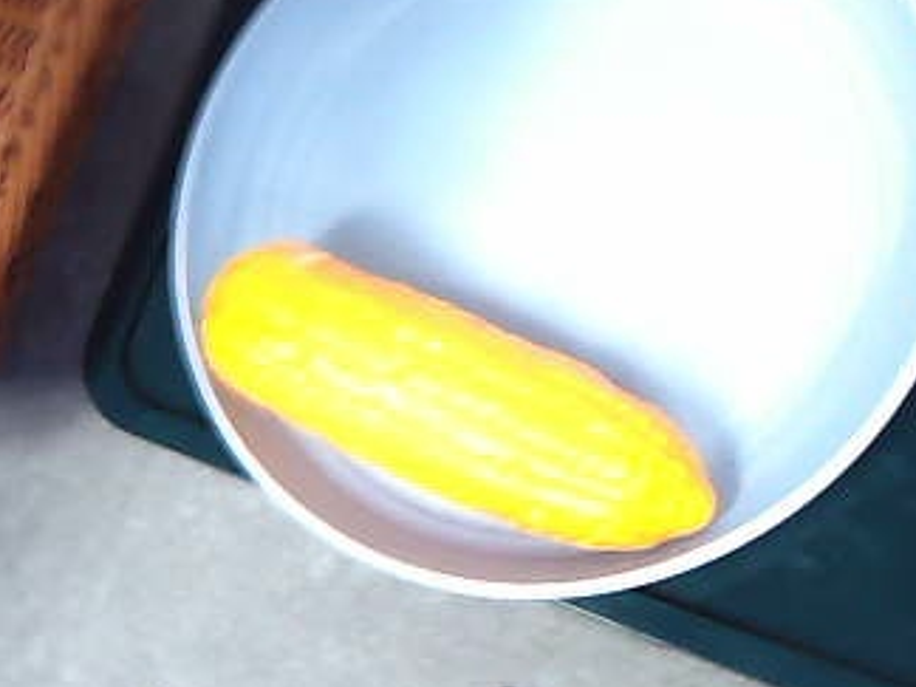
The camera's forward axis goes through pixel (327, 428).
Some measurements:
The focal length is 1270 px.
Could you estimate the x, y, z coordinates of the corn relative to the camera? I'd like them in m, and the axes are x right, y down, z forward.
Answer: 0.038, -0.002, 0.296
